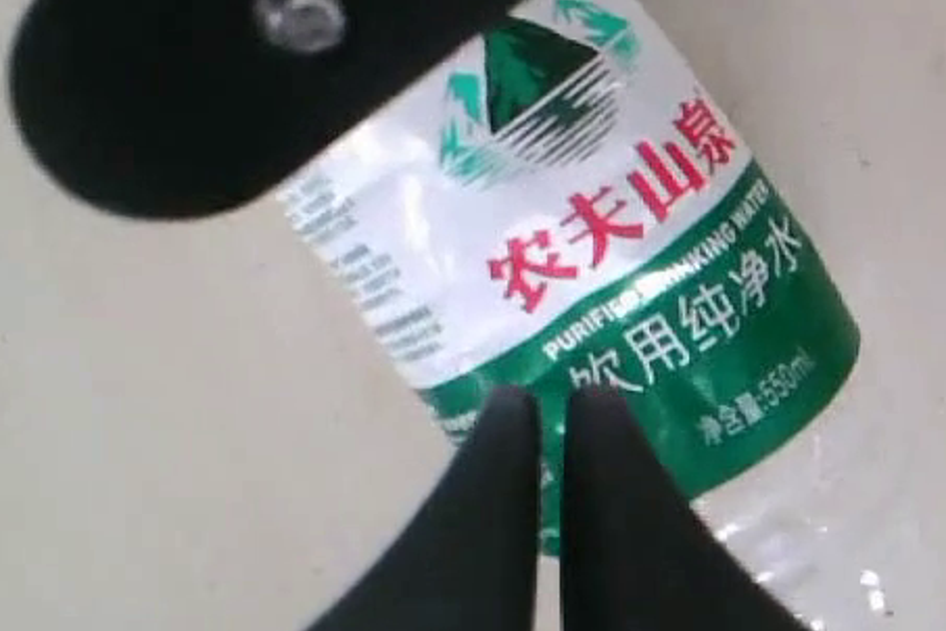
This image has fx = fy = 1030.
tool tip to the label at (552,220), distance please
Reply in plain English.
From the end effector fingertips to the label at (552,220) it is 5.4 cm.
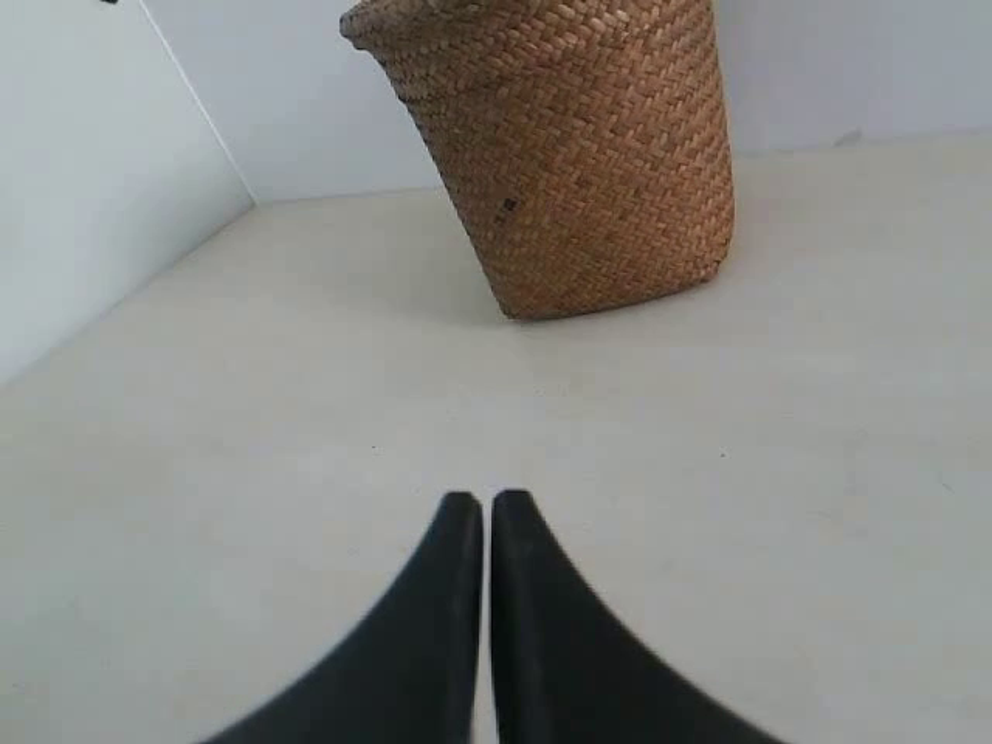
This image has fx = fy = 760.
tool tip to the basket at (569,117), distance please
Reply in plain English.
From the end effector fingertips to the basket at (569,117) it is 38.0 cm.
